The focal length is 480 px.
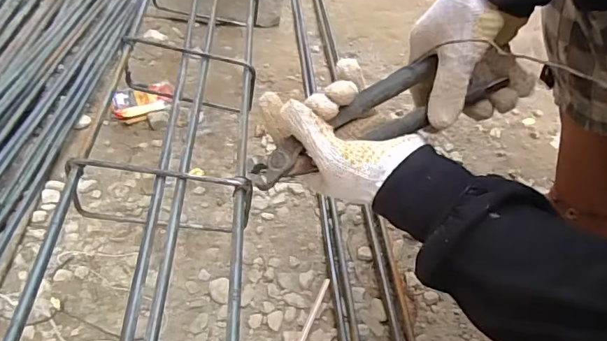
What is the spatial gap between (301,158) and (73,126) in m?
0.429

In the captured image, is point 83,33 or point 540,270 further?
point 83,33

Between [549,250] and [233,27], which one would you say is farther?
[233,27]

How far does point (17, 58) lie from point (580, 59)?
768 mm

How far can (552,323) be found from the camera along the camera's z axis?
26.2cm

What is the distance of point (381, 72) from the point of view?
0.903 m

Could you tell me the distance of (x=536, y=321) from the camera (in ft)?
0.882

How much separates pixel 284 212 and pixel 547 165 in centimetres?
42.5

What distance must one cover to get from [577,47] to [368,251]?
297mm

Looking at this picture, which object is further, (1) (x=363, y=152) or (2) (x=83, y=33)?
(2) (x=83, y=33)

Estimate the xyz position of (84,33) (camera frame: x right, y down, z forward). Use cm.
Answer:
(-39.5, -24.7, 88.6)

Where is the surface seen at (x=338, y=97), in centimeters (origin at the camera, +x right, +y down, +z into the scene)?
(2.8, -5.6, 37.1)

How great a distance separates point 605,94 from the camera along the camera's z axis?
43.5 centimetres

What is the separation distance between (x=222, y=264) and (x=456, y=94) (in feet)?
1.019

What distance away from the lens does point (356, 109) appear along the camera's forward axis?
0.388 m

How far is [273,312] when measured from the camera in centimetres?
48.4

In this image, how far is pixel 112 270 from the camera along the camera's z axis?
49.7 centimetres

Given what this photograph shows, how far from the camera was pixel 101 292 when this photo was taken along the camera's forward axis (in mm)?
479

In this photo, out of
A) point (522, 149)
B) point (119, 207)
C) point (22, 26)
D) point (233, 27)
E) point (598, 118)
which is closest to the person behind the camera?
point (598, 118)

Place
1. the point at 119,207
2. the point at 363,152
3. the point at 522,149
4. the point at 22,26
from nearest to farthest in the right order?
the point at 363,152 < the point at 119,207 < the point at 522,149 < the point at 22,26

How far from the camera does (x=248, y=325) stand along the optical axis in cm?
47.2

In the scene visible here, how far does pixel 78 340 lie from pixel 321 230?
281 millimetres

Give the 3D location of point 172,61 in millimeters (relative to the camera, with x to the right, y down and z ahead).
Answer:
(-230, -192, 857)
